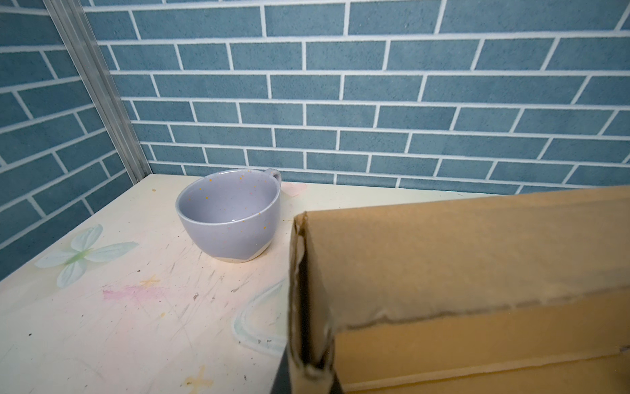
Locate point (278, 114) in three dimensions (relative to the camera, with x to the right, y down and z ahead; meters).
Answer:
(-0.069, -0.143, 0.432)

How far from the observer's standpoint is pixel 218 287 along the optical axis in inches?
9.99

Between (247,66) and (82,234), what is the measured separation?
14.02 inches

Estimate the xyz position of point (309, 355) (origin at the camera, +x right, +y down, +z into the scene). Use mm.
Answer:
(-2, 47, 70)

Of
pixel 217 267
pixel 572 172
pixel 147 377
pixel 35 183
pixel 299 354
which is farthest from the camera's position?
pixel 572 172

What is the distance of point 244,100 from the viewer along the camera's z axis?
42.5 centimetres

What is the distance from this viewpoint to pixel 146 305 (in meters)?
0.234

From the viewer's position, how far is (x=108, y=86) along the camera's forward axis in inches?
16.49

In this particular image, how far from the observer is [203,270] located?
0.899 feet

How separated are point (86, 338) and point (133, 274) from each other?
76 millimetres

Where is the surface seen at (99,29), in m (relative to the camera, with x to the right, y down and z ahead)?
(-0.362, -0.263, 0.384)

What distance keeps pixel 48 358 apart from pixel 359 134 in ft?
1.552

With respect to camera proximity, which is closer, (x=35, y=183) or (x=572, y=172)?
(x=35, y=183)

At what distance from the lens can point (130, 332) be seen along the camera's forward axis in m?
0.209

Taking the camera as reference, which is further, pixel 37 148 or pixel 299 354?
pixel 37 148

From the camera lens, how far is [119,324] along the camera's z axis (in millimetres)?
215

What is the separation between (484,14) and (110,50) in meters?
0.590

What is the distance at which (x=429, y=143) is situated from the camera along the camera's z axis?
427mm

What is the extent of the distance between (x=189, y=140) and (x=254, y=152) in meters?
0.140

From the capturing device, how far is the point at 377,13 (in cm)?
34.3

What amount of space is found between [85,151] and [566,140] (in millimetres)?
843

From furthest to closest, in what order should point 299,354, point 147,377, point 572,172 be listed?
point 572,172 → point 147,377 → point 299,354

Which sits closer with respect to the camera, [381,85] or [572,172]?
[381,85]
